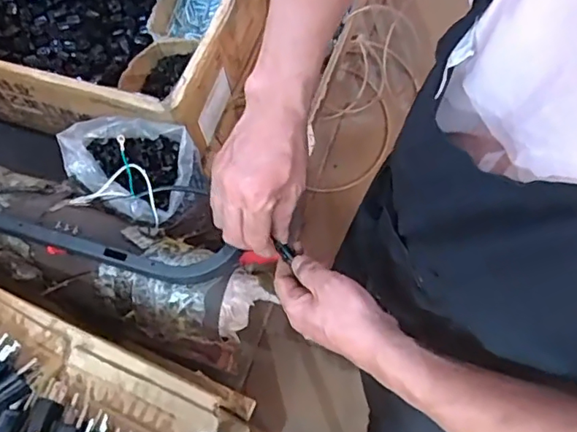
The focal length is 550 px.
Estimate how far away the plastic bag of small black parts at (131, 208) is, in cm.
73.1
